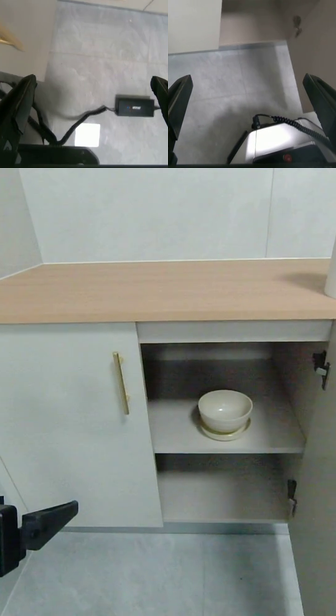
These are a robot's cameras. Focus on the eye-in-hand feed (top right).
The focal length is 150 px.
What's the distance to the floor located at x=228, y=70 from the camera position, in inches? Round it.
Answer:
33 inches
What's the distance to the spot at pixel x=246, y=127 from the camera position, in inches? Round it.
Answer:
31 inches
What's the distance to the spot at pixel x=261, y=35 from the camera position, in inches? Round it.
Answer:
32 inches
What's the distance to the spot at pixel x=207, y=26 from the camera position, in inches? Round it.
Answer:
21 inches
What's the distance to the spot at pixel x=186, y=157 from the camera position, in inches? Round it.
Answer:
26 inches
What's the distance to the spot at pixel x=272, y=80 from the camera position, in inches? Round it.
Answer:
35 inches
